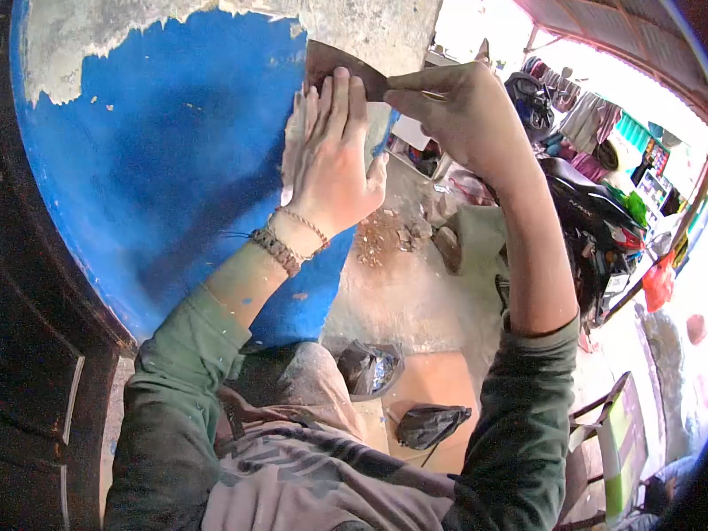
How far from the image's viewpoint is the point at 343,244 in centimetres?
48.6

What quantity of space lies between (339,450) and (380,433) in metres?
0.526

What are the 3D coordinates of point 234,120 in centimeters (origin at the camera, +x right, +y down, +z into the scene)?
(-15.1, -18.9, 29.4)

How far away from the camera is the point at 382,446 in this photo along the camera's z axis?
0.720 metres

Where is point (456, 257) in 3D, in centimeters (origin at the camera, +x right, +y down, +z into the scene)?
(52.3, -3.8, 133.0)

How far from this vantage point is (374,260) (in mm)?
1191

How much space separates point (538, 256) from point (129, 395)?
35.0 cm

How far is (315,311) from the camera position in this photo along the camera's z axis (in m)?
0.645

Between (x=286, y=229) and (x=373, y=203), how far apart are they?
8.1cm

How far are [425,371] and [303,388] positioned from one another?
1.798 ft

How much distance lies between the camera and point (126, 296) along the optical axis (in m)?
0.487

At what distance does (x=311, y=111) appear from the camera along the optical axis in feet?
0.791

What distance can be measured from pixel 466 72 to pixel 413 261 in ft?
3.817

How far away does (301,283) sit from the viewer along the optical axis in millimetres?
546

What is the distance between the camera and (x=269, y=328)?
66.8cm

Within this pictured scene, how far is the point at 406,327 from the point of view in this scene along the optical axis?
3.405ft

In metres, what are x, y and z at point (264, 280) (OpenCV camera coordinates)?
(-0.076, 0.013, 0.225)

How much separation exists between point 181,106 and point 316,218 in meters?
0.283
